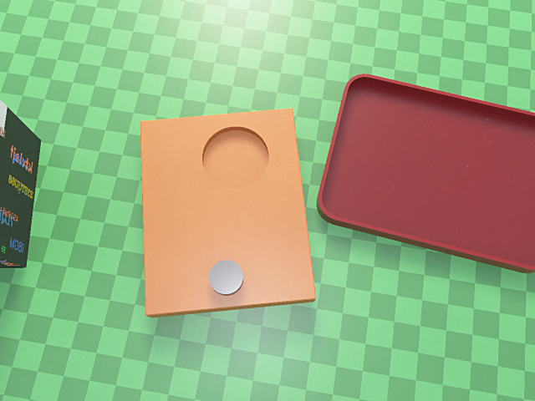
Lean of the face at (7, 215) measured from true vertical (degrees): 0°
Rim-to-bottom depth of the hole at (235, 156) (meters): 0.006 m
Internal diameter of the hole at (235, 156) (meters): 0.040 m
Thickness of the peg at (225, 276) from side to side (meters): 0.019 m
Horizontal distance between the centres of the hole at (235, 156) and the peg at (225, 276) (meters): 0.074 m
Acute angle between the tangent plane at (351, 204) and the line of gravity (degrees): 90°
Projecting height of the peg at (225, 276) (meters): 0.008 m
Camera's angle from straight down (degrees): 17°
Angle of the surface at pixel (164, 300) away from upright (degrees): 90°
